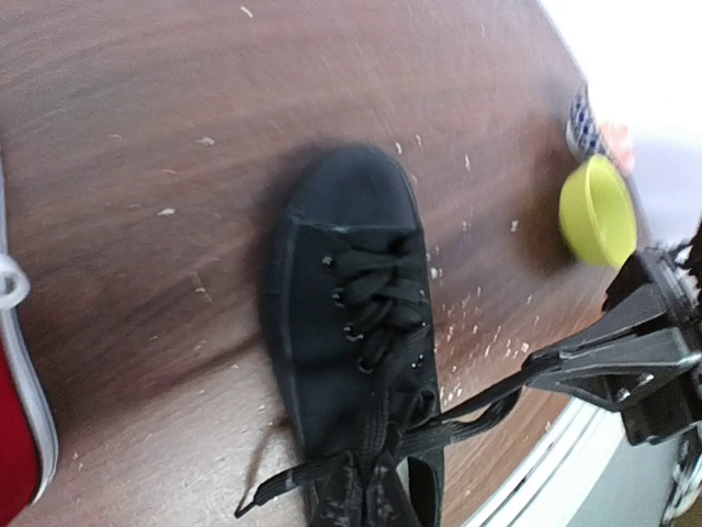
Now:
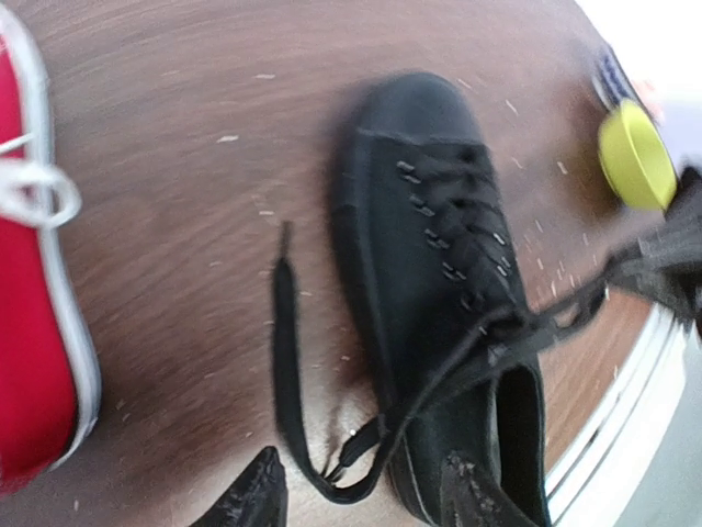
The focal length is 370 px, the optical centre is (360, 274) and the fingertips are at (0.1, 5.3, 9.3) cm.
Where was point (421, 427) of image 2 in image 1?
[325, 486]
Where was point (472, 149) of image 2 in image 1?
[402, 236]
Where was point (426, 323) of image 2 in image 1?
[337, 408]
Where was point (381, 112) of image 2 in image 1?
[311, 197]
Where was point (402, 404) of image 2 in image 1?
[307, 468]
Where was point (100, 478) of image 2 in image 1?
[61, 514]
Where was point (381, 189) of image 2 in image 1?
[304, 280]
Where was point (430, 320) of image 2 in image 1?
[341, 406]
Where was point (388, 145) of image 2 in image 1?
[315, 235]
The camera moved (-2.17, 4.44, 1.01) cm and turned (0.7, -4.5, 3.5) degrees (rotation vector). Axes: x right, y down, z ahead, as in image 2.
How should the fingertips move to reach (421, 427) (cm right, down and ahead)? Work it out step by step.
Same point in image 1: (325, 486)
Lens distortion: too large to triangulate
Estimated depth ≈ 14.7 cm
Right of the camera ≈ 2.6 cm
Down from the camera ≈ 6.5 cm
Offset = (right, down, depth) − fingertips = (2.6, 6.5, 14.7) − (0.1, 5.3, 9.3) = (2.5, 1.2, 5.4) cm
Would closing now pinch that exact spot? no
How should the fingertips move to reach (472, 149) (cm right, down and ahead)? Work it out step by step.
Same point in image 1: (402, 236)
Lens distortion: too large to triangulate
Estimated depth ≈ 17.4 cm
Right of the camera ≈ 5.6 cm
Down from the camera ≈ -6.3 cm
Offset = (right, down, depth) − fingertips = (5.6, -6.3, 17.4) − (0.1, 5.3, 9.3) = (5.5, -11.6, 8.1) cm
Would closing now pinch that exact spot? no
